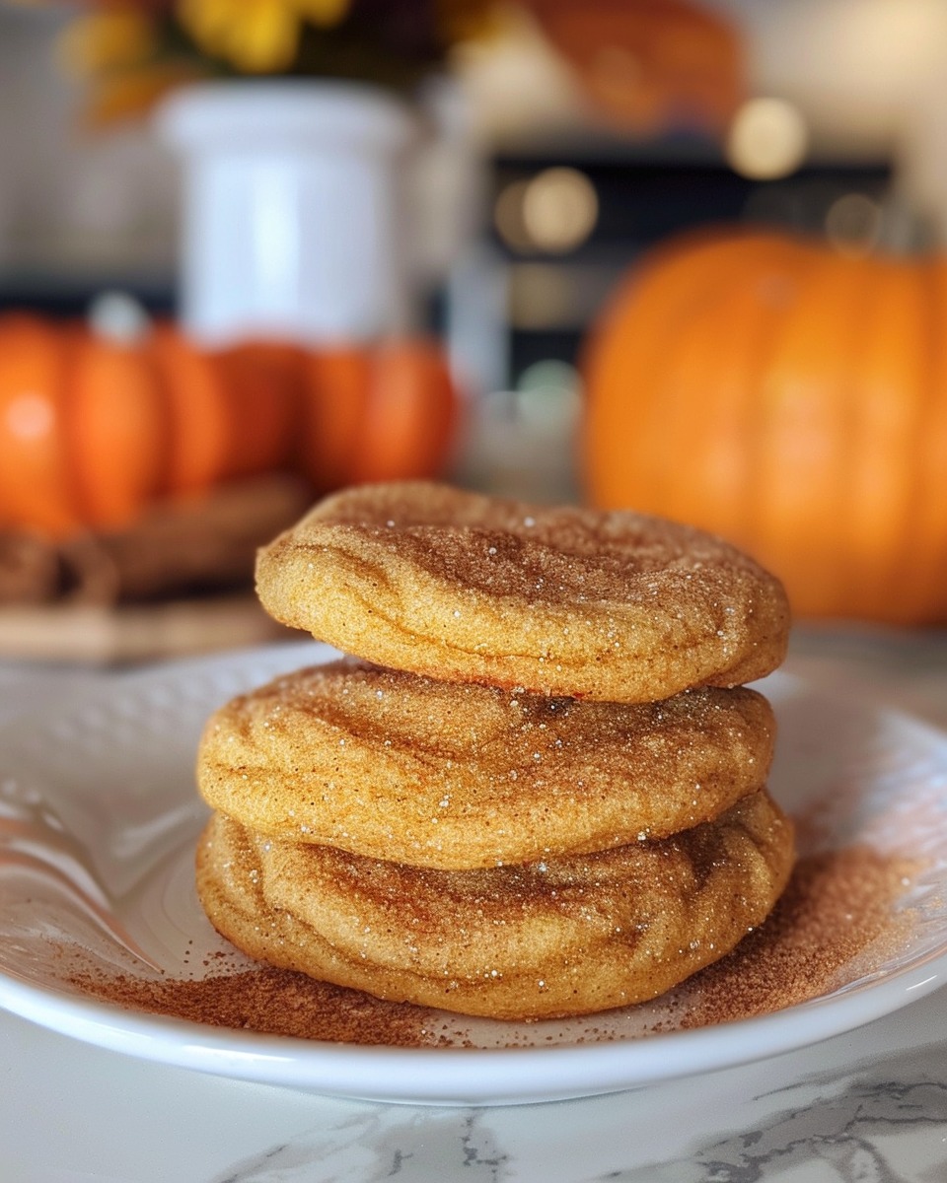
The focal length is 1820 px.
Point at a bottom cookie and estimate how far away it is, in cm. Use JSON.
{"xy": [499, 915], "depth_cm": 24.6}
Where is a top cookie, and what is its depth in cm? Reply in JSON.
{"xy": [527, 595], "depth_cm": 24.5}
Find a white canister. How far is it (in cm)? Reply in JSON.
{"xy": [292, 209], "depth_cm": 64.4}
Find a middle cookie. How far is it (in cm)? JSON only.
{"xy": [473, 768], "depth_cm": 24.7}
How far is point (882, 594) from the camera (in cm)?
52.1
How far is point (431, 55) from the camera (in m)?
0.65
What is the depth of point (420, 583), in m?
0.24
